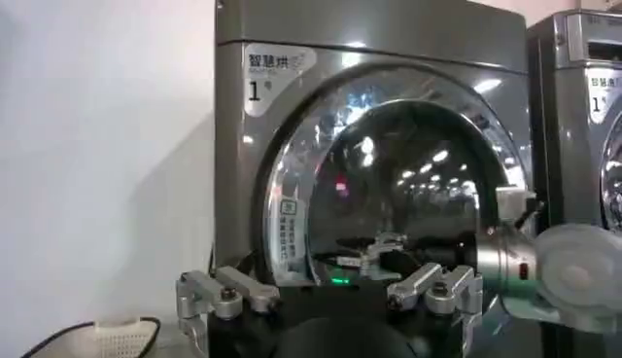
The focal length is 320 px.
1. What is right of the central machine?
another grey machine
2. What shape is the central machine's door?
round
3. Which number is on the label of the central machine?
The label shows the number 1.
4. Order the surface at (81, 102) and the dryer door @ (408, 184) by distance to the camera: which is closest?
The dryer door @ (408, 184), by the look of it.
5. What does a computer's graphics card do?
It processes and renders images for display on a screen.
